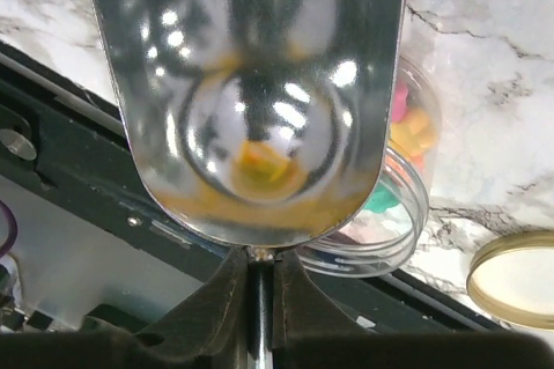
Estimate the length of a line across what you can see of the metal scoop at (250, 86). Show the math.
True span ≈ 6.9 cm
Edge pixels: (115, 86), (391, 86)
Span in the image = 391 − 115 = 276 px
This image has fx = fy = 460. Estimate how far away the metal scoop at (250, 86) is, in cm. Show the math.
Depth = focal length × true span ÷ span in the image = 460 × 6.9 ÷ 276 = 11.5 cm
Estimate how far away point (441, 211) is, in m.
0.249
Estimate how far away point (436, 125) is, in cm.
20.0
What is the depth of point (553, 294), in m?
0.266
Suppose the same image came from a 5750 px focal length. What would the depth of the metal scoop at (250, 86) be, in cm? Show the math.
Depth = focal length × true span ÷ span in the image = 5750 × 6.9 ÷ 276 = 143.8 cm
